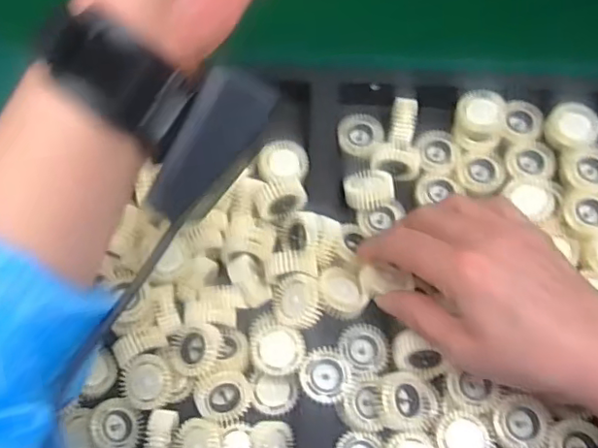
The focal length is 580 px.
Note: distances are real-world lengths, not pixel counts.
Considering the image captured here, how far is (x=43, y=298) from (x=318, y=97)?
0.840ft

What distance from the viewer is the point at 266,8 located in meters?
1.20

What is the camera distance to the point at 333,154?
41.1cm

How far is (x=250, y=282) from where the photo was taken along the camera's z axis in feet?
1.16

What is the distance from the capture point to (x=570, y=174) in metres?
0.41

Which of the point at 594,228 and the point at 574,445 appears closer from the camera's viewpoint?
the point at 574,445

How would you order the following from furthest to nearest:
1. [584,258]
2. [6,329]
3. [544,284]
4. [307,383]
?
[584,258] → [307,383] → [544,284] → [6,329]

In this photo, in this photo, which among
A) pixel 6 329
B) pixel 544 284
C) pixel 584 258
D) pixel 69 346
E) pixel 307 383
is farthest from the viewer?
pixel 584 258

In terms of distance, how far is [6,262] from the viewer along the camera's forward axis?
0.20 meters

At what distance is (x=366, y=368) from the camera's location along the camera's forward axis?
0.36 meters

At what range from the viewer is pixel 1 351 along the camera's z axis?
20.7cm

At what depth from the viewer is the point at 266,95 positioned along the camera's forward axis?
0.23 m

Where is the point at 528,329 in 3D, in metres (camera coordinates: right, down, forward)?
(0.106, 0.050, 0.282)

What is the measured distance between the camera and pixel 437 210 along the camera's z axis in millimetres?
340

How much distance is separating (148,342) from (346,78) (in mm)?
232

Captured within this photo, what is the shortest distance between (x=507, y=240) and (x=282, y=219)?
0.14 meters

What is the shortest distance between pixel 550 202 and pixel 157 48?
284mm

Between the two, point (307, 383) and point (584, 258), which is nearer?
point (307, 383)

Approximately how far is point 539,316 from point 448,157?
16.7cm

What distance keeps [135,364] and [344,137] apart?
21.1 centimetres

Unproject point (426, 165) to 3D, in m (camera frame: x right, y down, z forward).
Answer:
(0.088, -0.041, 0.420)

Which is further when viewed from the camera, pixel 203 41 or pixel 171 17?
pixel 203 41

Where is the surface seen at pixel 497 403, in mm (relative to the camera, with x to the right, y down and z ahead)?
(113, 104, 343)
